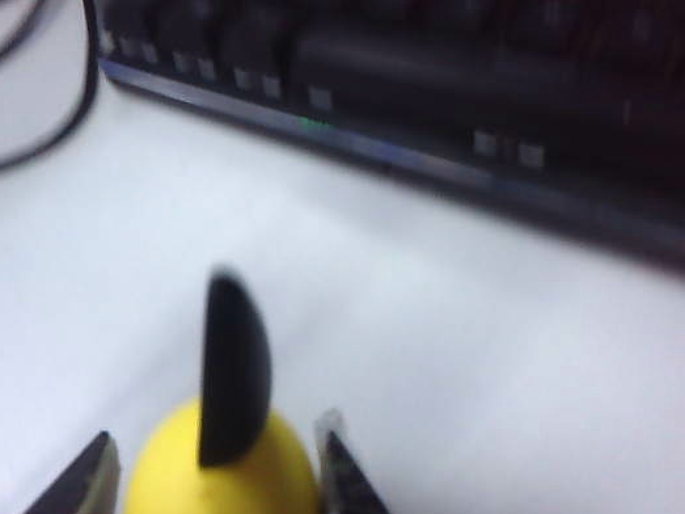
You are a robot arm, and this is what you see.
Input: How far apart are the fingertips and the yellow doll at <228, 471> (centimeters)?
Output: 1.5 centimeters.
